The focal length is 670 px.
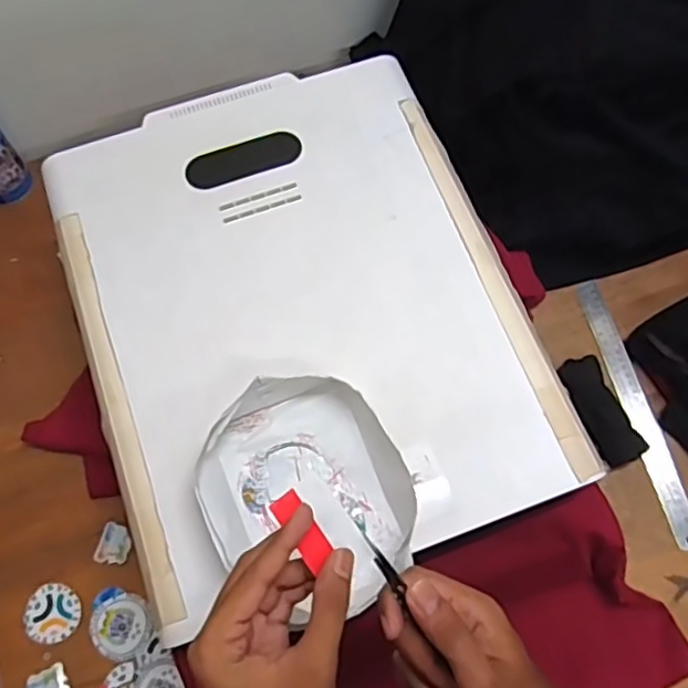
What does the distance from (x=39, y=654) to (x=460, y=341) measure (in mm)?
528

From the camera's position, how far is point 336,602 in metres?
0.37

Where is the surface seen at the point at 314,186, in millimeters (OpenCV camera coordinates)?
(-30, -161, 682)

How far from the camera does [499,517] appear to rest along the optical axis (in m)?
0.57

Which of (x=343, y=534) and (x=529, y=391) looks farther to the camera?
(x=529, y=391)

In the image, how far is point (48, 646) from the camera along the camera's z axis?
68.2 centimetres

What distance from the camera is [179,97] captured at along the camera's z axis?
0.91m

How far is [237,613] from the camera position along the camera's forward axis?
362 mm

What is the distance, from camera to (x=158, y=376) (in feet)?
2.04

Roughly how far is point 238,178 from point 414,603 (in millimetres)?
469

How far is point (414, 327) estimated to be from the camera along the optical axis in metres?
0.64

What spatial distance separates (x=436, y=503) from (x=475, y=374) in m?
0.12

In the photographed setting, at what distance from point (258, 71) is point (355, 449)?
23.06 inches

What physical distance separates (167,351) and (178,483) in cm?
12.6

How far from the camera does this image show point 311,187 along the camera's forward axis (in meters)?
0.68

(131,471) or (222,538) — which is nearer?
(222,538)

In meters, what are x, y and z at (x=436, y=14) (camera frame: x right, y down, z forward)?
(0.102, -0.365, 0.742)

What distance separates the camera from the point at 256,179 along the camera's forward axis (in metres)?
0.69

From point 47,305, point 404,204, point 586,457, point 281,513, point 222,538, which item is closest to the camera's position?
point 281,513

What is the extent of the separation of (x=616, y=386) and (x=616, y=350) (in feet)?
0.15

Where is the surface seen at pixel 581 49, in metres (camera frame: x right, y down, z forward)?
(0.219, -0.272, 0.618)

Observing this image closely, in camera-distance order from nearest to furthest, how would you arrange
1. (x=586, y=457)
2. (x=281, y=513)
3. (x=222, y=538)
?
1. (x=281, y=513)
2. (x=222, y=538)
3. (x=586, y=457)

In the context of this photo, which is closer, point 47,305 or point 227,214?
point 227,214
